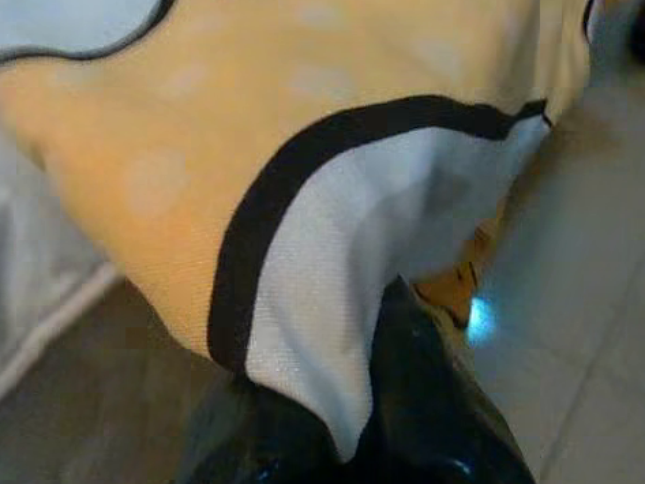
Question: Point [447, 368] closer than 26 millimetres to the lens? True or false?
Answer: False.

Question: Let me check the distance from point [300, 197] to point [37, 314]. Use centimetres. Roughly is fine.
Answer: 18

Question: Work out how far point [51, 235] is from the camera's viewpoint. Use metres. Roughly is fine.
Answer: 0.21

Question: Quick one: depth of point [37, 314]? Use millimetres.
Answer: 210

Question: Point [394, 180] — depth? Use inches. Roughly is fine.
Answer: 3

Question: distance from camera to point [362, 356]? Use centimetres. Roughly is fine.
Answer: 7

